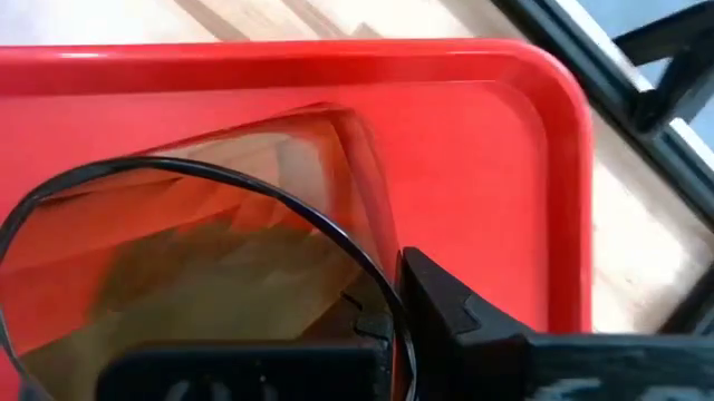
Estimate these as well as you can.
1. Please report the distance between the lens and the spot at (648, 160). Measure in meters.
Roughly 0.270 m from the viewpoint.
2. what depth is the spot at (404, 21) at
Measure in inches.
It's 9.3 in away.
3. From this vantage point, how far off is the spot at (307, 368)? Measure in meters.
That's 0.035 m.
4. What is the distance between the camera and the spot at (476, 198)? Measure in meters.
Depth: 0.252 m.
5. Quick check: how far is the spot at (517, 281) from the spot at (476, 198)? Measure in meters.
Estimated: 0.068 m.
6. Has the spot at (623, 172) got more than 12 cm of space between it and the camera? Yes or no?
Yes
